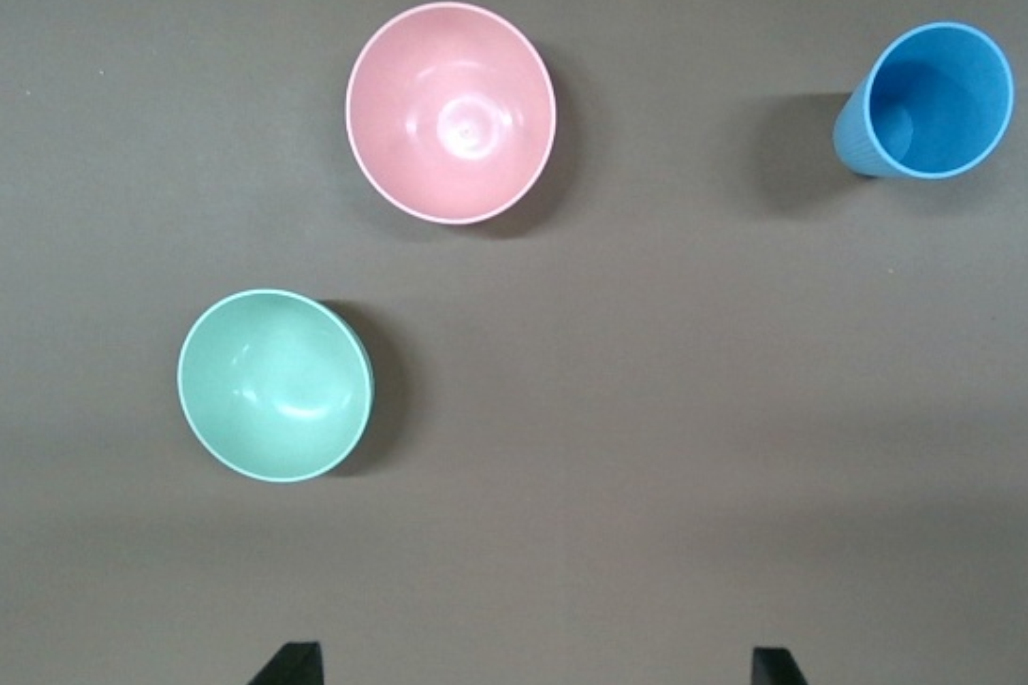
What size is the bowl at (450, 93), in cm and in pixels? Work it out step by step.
Actual size ≈ 13.6 cm
Opposite edges: (450, 2), (450, 223)
Size in pixels = 223 - 2 = 221 px
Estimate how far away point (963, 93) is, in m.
0.44
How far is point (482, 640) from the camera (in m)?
0.59
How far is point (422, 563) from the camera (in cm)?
57.7
